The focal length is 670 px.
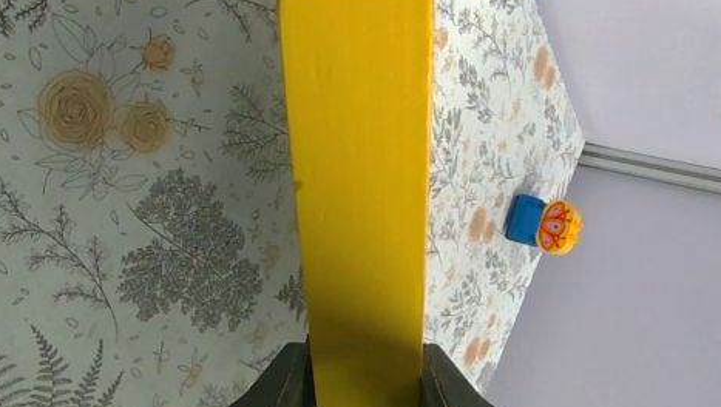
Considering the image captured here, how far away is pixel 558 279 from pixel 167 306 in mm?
716

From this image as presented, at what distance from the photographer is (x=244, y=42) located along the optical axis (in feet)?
1.323

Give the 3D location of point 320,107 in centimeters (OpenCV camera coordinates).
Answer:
(-0.5, -1.3, 9.3)

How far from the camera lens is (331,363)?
118 millimetres

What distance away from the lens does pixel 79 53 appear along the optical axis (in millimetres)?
321

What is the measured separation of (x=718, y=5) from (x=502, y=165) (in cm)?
26.1

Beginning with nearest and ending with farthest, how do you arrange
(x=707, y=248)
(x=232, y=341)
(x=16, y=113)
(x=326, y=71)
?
(x=326, y=71)
(x=16, y=113)
(x=232, y=341)
(x=707, y=248)

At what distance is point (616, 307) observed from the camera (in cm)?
92.9

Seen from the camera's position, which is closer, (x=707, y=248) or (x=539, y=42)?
(x=539, y=42)

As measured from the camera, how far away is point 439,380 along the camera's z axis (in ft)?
0.363

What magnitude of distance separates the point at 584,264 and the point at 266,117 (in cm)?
68.4

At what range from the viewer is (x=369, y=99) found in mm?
92

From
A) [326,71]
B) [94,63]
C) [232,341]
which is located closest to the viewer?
[326,71]

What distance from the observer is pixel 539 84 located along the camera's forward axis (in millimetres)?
791

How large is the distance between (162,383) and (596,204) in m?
0.769

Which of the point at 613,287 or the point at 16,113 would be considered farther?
the point at 613,287

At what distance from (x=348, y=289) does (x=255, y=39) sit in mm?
327

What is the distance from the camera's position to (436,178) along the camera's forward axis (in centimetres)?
63.7

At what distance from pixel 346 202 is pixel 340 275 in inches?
0.55

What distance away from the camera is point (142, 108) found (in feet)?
1.167

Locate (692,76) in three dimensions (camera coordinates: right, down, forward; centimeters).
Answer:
(36.8, -14.0, 73.8)

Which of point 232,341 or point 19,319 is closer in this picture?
point 19,319

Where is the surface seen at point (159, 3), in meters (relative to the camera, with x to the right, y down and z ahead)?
(-0.102, -0.101, 0.351)
